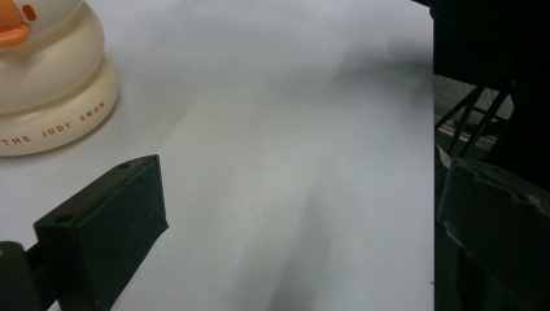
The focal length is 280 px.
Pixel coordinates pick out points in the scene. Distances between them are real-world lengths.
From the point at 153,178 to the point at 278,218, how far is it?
98mm

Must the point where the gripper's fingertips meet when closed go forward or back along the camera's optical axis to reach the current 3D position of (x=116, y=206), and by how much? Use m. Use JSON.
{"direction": "back", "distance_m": 0.046}

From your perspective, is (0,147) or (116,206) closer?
(116,206)

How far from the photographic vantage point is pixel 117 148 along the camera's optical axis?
18.0 centimetres

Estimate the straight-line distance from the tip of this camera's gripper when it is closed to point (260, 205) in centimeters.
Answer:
6.7

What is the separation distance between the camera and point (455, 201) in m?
0.08

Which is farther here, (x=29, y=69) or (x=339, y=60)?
(x=339, y=60)

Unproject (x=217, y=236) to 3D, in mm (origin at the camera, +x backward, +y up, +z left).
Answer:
(-157, -45, 32)

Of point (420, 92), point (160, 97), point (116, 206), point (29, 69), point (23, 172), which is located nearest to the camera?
point (116, 206)

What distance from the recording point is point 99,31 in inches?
6.48

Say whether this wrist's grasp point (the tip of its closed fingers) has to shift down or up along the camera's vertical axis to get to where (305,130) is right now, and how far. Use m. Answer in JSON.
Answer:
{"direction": "up", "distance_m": 0.027}

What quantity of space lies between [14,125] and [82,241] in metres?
0.13

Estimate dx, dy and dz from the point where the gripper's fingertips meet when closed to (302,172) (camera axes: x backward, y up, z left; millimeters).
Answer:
(-80, -4, -10)

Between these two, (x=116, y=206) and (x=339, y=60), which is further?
(x=339, y=60)

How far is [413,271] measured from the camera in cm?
16.5

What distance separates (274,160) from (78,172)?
12.0 cm

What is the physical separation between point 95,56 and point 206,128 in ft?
0.26

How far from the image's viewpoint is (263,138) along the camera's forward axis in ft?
0.68

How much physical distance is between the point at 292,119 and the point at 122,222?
0.551 feet

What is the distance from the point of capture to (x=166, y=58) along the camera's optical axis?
0.24 meters

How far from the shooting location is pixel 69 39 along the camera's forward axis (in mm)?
142

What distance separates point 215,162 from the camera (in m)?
0.19

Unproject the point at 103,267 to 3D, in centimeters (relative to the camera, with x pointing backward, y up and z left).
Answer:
(-6.2, -2.5, 3.8)

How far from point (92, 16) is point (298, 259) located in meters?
0.18

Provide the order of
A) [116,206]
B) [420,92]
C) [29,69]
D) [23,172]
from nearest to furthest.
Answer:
[116,206] < [29,69] < [23,172] < [420,92]

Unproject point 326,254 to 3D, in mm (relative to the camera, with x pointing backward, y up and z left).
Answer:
(-162, -57, -30)

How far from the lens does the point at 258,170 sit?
0.19m
